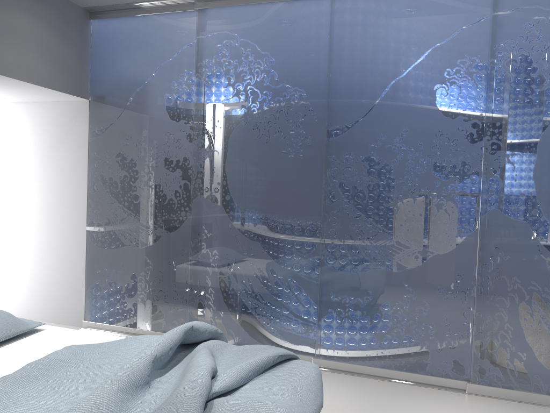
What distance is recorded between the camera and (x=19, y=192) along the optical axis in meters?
4.41

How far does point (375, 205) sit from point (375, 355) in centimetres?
105

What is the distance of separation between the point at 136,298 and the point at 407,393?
2.27m

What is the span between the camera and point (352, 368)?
339cm

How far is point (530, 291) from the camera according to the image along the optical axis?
3.00 metres

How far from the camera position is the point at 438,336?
3.21 meters

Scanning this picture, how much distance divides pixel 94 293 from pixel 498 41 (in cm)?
366

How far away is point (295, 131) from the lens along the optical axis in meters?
3.51

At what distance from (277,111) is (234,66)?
498 millimetres

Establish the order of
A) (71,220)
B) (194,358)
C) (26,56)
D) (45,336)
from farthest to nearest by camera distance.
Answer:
1. (71,220)
2. (26,56)
3. (45,336)
4. (194,358)

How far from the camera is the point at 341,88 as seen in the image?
3.37 meters

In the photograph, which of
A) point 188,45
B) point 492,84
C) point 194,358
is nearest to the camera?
point 194,358

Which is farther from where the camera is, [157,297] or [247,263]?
[157,297]

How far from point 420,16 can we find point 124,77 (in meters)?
2.38

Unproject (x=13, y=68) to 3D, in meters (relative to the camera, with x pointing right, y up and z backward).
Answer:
(-1.84, 0.97, -3.36)

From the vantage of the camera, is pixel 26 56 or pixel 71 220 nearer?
pixel 26 56

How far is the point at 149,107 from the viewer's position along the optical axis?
3.92 meters

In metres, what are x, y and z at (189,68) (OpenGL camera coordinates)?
(-0.68, 1.10, -3.80)

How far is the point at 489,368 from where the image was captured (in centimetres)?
309

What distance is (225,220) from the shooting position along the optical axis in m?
3.70

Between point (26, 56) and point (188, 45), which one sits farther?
point (188, 45)

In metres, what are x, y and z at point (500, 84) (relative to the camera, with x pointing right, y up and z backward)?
(1.43, 0.78, -3.02)

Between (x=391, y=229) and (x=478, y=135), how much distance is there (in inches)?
32.6
